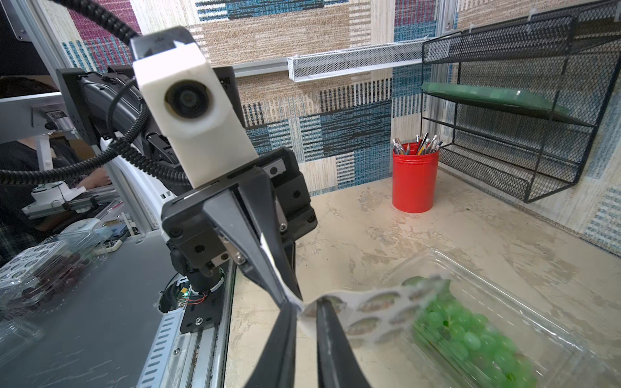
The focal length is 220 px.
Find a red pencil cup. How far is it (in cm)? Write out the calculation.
Location: (415, 168)
Opposite edges: (415, 155), (415, 212)
Size in pixels = 212 - 155 = 57 px
True size ≈ 15.2 cm
Distance from the camera = focal length × true size / size in pixels = 220 × 15.2 / 57 = 58.7 cm
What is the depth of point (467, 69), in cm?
62.2
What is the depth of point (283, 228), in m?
0.17
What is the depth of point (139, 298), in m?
0.48
